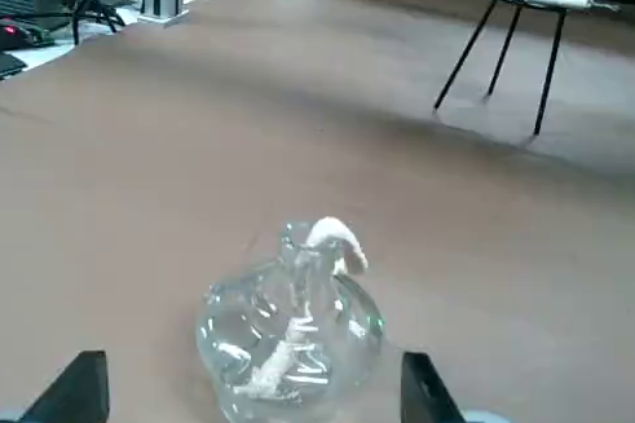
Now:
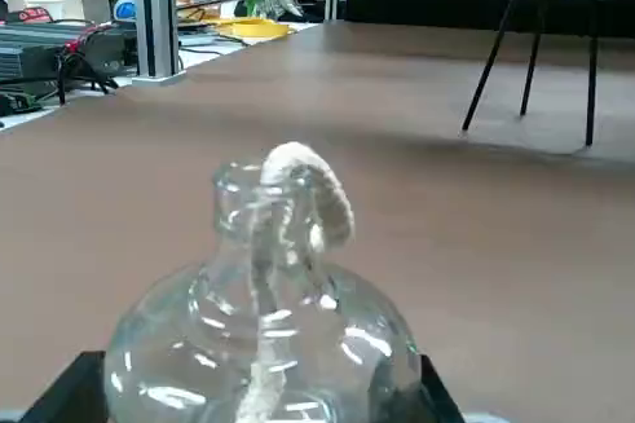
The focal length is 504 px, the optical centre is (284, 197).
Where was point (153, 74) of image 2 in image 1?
[158, 13]
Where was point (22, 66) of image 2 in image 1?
[36, 0]
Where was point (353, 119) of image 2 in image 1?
[342, 87]
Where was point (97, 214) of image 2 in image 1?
[129, 173]
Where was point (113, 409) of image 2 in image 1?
[198, 345]
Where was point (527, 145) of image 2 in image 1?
[486, 131]
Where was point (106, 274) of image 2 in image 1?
[146, 232]
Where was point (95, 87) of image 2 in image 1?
[100, 17]
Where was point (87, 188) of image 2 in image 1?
[116, 145]
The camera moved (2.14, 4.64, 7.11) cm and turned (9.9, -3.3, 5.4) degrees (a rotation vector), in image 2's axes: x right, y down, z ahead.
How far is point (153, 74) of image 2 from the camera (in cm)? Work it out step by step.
Match in image 1: (158, 13)
Lens distortion: small
Without the rotation = (158, 13) rotated by (-9.9, 3.3, -5.4) degrees = (181, 119)
Disparity in y = 119 - 74 = 45 px
Pixels from centre = 119 - 197 = -78 px
Depth = (focal length * move down - pixels from centre * move ahead) / disparity = (504 * 4.64 - (-78) * 7.11) / 45 = (2338.56 - (-554.58)) / 45 = 2893.14 / 45 = 64.3 cm
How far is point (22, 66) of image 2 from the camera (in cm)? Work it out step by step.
Match in image 1: (36, 0)
Lens distortion: small
Without the rotation = (36, 0) rotated by (-9.9, 3.3, -5.4) degrees = (69, 119)
Disparity in y = 119 - 66 = 53 px
Pixels from centre = 119 - 197 = -78 px
Depth = (focal length * move down - pixels from centre * move ahead) / disparity = (504 * 4.64 - (-78) * 7.11) / 53 = (2338.56 - (-554.58)) / 53 = 2893.14 / 53 = 54.6 cm
